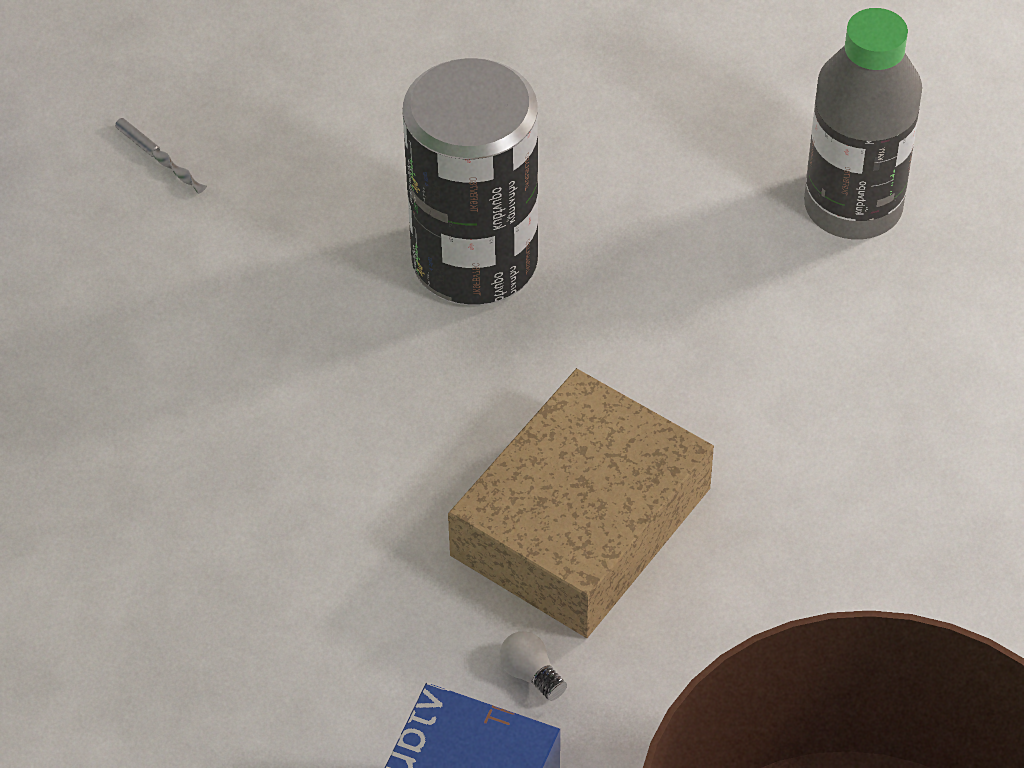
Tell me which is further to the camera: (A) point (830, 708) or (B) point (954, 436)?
(B) point (954, 436)

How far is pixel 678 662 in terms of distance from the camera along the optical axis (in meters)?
1.292

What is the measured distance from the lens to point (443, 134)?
52.31 inches

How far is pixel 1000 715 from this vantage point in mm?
1192

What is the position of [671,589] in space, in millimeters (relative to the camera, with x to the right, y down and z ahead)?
(76, 98, 1316)

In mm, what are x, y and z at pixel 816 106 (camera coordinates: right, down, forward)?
(155, -141, 1397)

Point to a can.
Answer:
(472, 180)

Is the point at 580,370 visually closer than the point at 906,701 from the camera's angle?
No

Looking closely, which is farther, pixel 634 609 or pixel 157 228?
pixel 157 228

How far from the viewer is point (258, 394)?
4.554 ft

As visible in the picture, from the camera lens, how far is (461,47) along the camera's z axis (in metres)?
1.531

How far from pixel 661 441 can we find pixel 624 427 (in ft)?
0.064

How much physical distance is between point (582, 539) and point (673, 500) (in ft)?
0.169

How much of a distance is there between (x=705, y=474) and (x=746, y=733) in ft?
0.515

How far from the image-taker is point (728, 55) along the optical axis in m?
1.526

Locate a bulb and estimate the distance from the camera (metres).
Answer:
(531, 663), 1.271 metres

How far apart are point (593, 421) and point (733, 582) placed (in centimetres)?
10.2

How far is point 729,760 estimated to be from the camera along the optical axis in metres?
1.231

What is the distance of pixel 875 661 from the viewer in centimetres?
119.7
